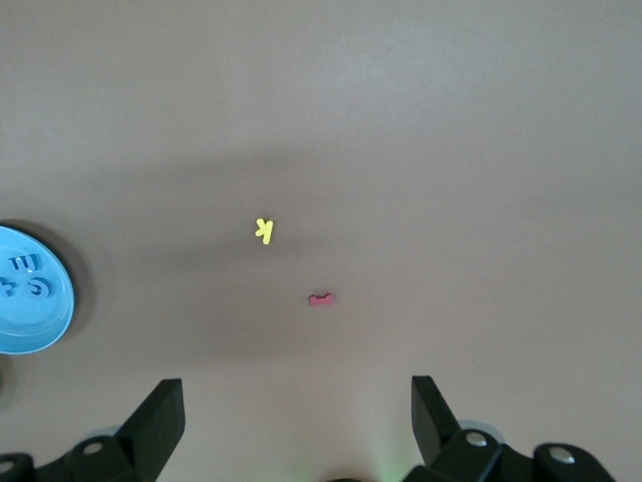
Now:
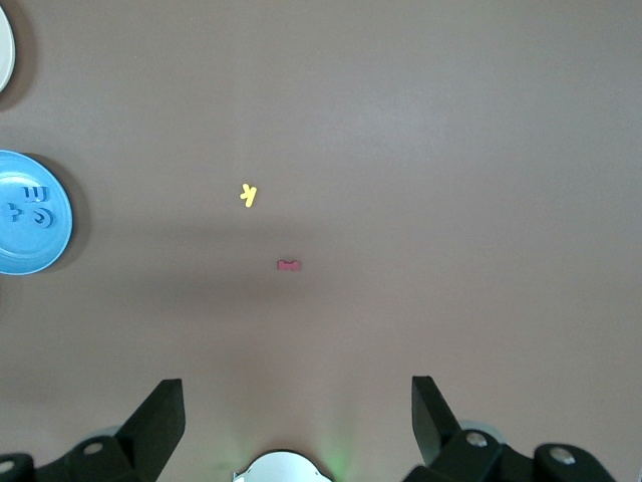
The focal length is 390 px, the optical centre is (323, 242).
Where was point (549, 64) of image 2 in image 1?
[615, 17]
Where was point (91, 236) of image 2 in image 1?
[97, 298]
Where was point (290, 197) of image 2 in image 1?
[312, 225]
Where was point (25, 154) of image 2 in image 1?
[3, 223]
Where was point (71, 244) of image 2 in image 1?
[78, 310]
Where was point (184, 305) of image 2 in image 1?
[213, 355]
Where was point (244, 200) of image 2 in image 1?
[260, 237]
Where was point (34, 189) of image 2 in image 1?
[22, 259]
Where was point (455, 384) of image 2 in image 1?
[518, 393]
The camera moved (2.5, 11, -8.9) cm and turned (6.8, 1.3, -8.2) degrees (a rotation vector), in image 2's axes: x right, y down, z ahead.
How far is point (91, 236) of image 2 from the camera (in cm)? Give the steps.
Same point in image 1: (97, 298)
Lens distortion: small
Without the rotation = (97, 298) rotated by (-6.8, -1.3, 8.2) degrees = (71, 312)
Disparity in y = 312 - 236 = 76 px
Pixels from centre = 312 - 242 = 70 px
Depth = (focal length × move down - pixels from centre × move ahead) / disparity = (390 × 11 - 70 × (-8.9)) / 76 = (4290 - (-623)) / 76 = 4913 / 76 = 64.6 cm
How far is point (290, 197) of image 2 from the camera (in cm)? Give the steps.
Same point in image 1: (312, 225)
Lens distortion: small
Without the rotation = (312, 225) rotated by (-6.8, -1.3, 8.2) degrees = (302, 269)
Disparity in y = 269 - 197 = 72 px
Pixels from centre = 269 - 242 = 27 px
Depth = (focal length × move down - pixels from centre × move ahead) / disparity = (390 × 11 - 27 × (-8.9)) / 72 = (4290 - (-240.3)) / 72 = 4530.3 / 72 = 62.9 cm
